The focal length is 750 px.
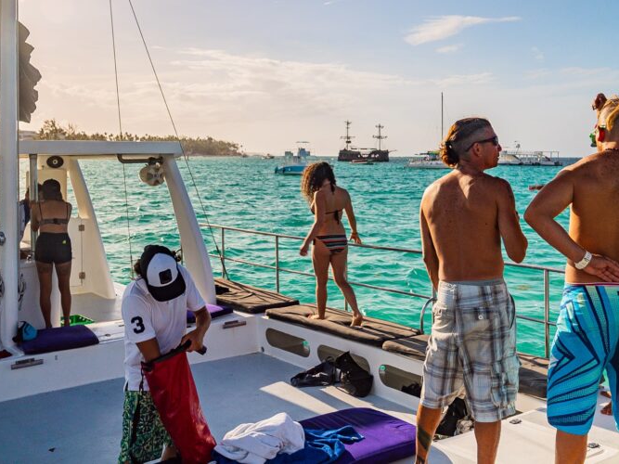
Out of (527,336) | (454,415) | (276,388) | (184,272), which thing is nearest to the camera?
(184,272)

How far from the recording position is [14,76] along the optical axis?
5.83m

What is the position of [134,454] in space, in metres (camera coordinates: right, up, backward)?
(-0.89, -1.13, -3.78)

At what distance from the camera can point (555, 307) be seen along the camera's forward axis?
17.8m

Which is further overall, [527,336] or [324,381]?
[527,336]

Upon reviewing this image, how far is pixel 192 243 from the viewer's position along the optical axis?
7.28m

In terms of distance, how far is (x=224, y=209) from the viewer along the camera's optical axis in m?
44.5

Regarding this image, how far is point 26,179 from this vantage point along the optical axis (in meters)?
7.02

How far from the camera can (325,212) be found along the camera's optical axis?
6.38 metres

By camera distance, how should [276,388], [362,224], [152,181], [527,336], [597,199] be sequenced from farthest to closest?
[362,224] > [527,336] > [152,181] > [276,388] > [597,199]

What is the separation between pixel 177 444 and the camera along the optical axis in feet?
12.5

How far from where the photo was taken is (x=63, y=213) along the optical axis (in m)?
6.76

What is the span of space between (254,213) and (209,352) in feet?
116

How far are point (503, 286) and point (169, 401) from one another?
1.72 meters

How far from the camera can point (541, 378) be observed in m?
4.91

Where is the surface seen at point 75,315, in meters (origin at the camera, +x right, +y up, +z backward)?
(-2.40, -0.85, -7.59)

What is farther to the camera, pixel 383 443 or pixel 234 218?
pixel 234 218

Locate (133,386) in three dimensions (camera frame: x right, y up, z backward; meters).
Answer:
(-0.89, -0.78, -3.75)

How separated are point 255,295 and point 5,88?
10.2ft

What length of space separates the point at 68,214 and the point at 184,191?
113 cm

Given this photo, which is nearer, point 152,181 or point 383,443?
point 383,443

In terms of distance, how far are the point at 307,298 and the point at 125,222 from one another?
19.3 metres

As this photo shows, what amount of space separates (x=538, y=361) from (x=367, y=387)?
128 cm
